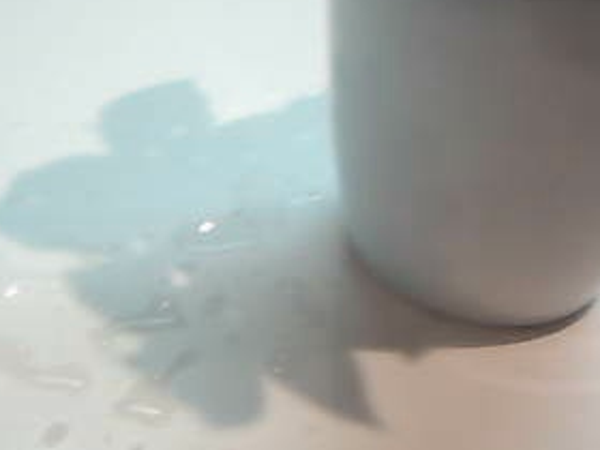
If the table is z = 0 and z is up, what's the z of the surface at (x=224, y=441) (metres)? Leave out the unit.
0.000

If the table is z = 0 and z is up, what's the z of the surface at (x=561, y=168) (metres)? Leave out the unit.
0.071

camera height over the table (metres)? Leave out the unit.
0.209

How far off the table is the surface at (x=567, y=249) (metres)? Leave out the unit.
0.039

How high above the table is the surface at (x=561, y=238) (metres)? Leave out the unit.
0.044

